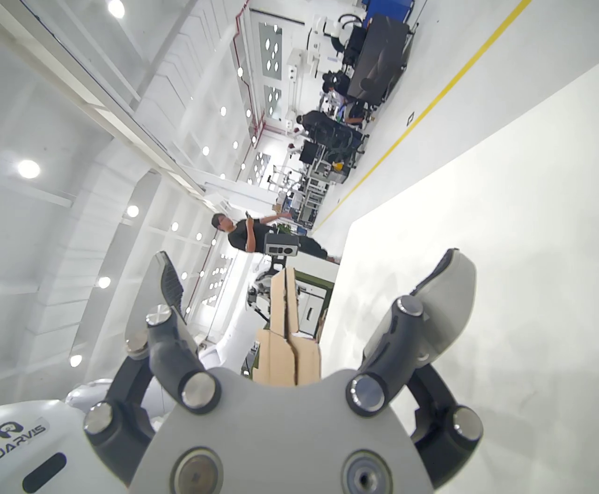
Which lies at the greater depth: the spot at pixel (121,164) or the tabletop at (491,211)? The spot at pixel (121,164).
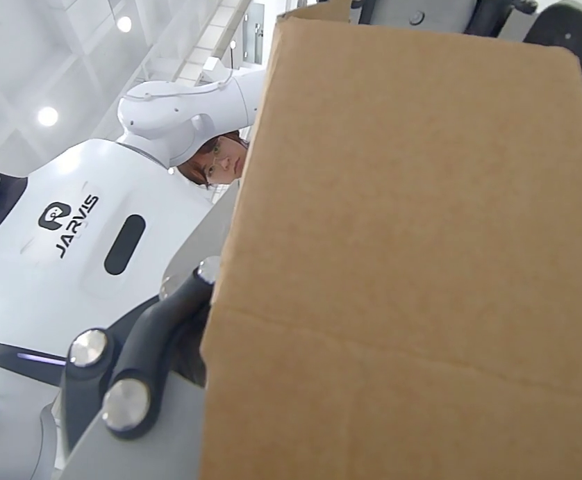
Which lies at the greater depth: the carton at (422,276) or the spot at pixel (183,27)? The spot at pixel (183,27).
